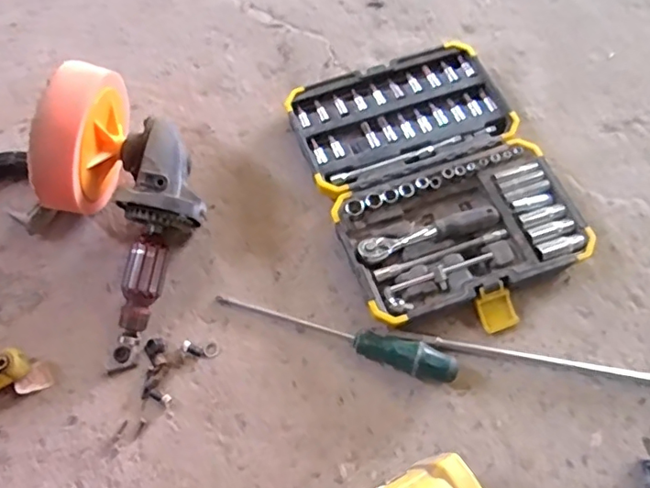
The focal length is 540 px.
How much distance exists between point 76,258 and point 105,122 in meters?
0.15

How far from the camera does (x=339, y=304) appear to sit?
1.828 ft

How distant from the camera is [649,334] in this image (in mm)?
551

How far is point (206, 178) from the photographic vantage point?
63.0 centimetres

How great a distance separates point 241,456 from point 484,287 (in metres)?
0.28

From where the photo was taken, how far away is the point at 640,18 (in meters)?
0.73

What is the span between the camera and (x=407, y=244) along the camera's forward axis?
0.56m

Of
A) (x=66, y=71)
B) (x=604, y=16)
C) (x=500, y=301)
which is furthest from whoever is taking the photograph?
(x=604, y=16)

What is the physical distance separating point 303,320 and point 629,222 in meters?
0.36

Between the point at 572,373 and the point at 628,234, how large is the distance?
17.2 cm

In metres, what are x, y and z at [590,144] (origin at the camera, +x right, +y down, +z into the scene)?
(0.306, -0.115, 0.645)

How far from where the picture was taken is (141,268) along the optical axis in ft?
1.71

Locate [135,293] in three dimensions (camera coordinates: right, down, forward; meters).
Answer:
(-0.187, 0.048, 0.524)

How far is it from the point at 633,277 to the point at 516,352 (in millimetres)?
153

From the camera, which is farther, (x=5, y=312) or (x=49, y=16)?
(x=49, y=16)

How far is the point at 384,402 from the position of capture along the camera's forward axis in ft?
1.71

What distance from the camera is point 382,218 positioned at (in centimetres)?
57.4

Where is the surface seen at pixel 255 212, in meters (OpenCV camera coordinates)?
(-0.078, -0.035, 0.602)

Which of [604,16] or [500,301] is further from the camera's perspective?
[604,16]

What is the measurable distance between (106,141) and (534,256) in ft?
1.46

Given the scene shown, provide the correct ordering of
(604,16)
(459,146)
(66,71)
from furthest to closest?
(604,16) > (459,146) > (66,71)

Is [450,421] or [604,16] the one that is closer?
[450,421]

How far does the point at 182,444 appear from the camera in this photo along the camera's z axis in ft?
1.66
